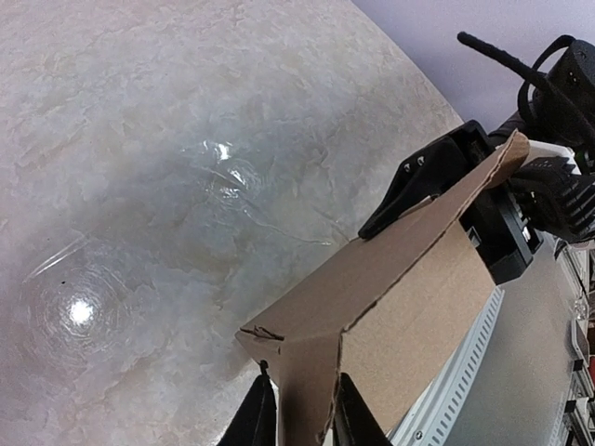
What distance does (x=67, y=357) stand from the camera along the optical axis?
0.615ft

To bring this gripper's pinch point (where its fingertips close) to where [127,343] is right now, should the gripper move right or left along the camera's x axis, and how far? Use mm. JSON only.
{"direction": "left", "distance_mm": 130}

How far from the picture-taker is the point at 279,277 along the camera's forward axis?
0.291 m

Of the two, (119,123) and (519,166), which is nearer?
(519,166)

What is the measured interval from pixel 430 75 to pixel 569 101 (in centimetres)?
53.9

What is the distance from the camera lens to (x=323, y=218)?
0.335m

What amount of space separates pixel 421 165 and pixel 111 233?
0.234 m

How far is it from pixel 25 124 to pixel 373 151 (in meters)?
0.397

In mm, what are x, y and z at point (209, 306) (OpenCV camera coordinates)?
(-72, 67, 254)

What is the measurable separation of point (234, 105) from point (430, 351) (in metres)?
0.304

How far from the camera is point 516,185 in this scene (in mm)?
147

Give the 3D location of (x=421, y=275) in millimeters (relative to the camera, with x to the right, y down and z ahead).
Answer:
(53, 22, 134)

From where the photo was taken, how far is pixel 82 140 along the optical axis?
24.5 centimetres

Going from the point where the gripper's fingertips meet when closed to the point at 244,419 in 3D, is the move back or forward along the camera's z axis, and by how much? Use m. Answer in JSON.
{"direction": "back", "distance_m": 0.026}

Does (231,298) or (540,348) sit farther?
(540,348)

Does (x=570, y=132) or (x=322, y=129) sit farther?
(x=322, y=129)

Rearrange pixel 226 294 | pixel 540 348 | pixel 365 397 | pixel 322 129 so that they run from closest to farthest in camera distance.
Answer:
1. pixel 365 397
2. pixel 226 294
3. pixel 322 129
4. pixel 540 348

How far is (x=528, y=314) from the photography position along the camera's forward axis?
47.1cm

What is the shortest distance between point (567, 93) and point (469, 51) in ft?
1.615

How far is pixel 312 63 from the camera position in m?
0.421

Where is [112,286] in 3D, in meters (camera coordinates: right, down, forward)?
(-0.143, 0.049, 0.223)

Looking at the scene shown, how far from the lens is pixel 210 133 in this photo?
309mm

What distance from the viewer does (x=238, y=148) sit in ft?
1.043

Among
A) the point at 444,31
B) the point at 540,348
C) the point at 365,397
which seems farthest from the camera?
the point at 444,31

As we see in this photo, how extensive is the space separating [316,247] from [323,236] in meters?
0.016

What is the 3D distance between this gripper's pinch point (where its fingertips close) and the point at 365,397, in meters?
0.033

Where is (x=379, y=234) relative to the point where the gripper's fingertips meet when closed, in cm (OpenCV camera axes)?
(4.6, -4.4, 9.3)
